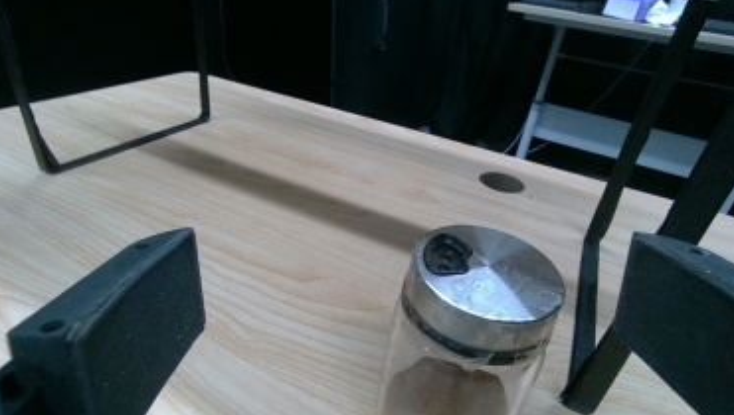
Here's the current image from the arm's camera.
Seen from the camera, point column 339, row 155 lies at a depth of 0.488 meters.
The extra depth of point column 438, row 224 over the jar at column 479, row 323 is 0.248 meters.
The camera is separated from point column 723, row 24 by 1.303 meters.
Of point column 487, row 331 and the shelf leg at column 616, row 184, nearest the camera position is point column 487, row 331.
